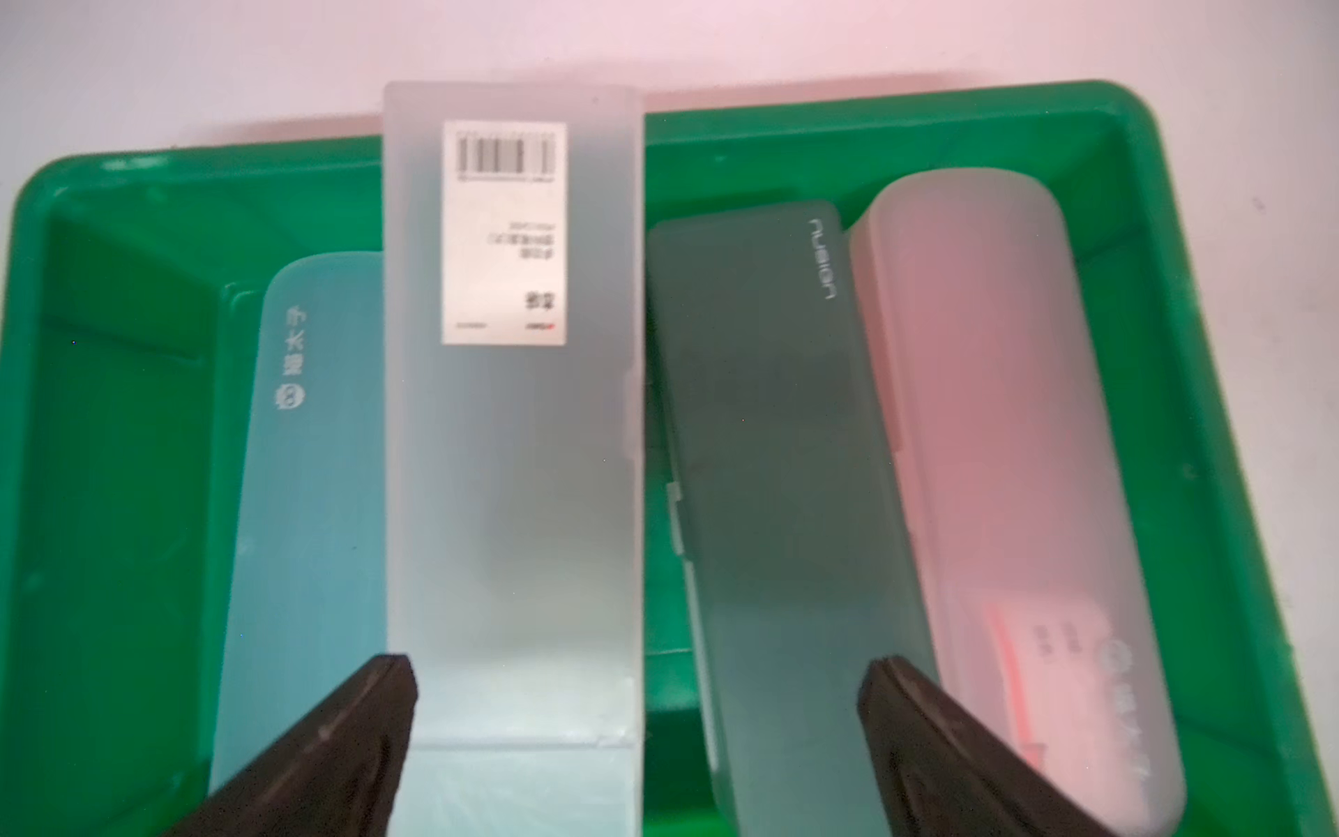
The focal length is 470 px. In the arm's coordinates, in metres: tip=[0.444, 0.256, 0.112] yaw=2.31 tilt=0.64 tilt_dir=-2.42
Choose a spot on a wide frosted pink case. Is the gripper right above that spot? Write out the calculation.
Wide frosted pink case: pixel (959, 242)
Going straight down, the gripper lands at: (654, 628)
Error right in the picture: about 0.110 m
Error up in the picture: about 0.123 m
Picture right, in the arm's axes = (cos(yaw), sin(yaw)) = (cos(2.31), sin(2.31)) = (-0.674, 0.739)
Picture up, in the arm's axes = (-sin(yaw), cos(yaw)) = (-0.739, -0.674)
Move = error right * picture right + error up * picture up = 0.110 * (-0.674, 0.739) + 0.123 * (-0.739, -0.674) = (-0.165, -0.002) m
Goal = tip + move = (0.444, 0.256) + (-0.165, -0.002) = (0.279, 0.254) m
Length of the move = sqrt((-0.165)^2 + (-0.002)^2) = 0.165 m
Lined up (within 0.02 m)? 0.165 >= 0.02, so no
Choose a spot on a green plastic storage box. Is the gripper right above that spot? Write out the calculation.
Green plastic storage box: pixel (150, 245)
Going straight down, the gripper lands at: (654, 628)
Error right in the picture: about -0.196 m
Error up in the picture: about 0.125 m
Picture right, in the arm's axes = (cos(yaw), sin(yaw)) = (cos(2.31), sin(2.31)) = (-0.674, 0.739)
Picture up, in the arm's axes = (-sin(yaw), cos(yaw)) = (-0.739, -0.674)
Move = error right * picture right + error up * picture up = -0.196 * (-0.674, 0.739) + 0.125 * (-0.739, -0.674) = (0.040, -0.229) m
Goal = tip + move = (0.444, 0.256) + (0.040, -0.229) = (0.484, 0.027) m
Length of the move = sqrt(0.040^2 + (-0.229)^2) = 0.232 m
Lined up (within 0.02 m)? 0.232 >= 0.02, so no
